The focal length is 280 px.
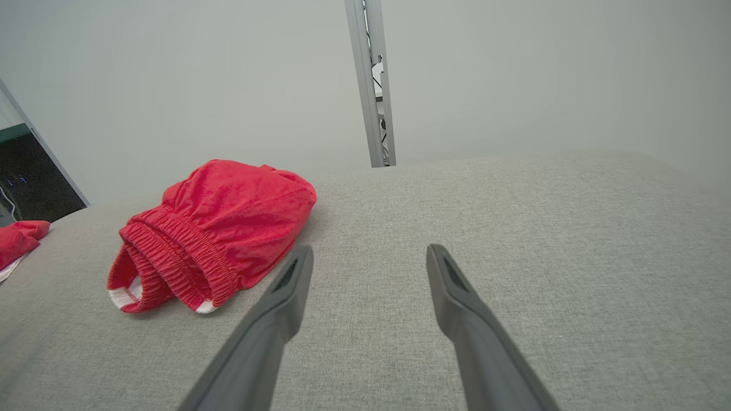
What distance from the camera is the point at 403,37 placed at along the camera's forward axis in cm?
59.1

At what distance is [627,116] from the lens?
0.605 meters

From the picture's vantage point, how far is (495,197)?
31.0 centimetres

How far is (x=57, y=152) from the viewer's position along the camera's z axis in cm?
81.1

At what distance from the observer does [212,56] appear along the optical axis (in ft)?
2.088

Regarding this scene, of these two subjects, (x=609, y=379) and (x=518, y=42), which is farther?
(x=518, y=42)

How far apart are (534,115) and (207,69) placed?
0.769 metres

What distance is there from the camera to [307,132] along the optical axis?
2.341ft

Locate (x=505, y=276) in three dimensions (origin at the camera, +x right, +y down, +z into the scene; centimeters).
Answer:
(10.7, 3.8, 21.5)

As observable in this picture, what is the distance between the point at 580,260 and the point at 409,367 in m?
0.163

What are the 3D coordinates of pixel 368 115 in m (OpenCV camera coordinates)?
(0.007, -0.272, 0.685)

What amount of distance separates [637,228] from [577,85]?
510mm

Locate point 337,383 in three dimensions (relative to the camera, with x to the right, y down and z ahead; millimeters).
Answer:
(-17, 95, 169)

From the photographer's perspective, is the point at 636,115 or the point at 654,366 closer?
the point at 654,366

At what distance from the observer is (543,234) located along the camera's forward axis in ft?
0.817

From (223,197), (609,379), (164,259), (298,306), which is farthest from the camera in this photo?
(223,197)

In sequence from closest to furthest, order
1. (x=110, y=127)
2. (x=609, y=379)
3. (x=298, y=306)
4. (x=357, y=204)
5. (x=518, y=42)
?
(x=298, y=306)
(x=609, y=379)
(x=357, y=204)
(x=518, y=42)
(x=110, y=127)

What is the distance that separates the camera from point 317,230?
0.301m

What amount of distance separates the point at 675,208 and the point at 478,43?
487mm

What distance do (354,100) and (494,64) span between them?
0.313m

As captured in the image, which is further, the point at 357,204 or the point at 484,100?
the point at 484,100

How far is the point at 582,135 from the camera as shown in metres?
0.642

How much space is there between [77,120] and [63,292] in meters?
0.765
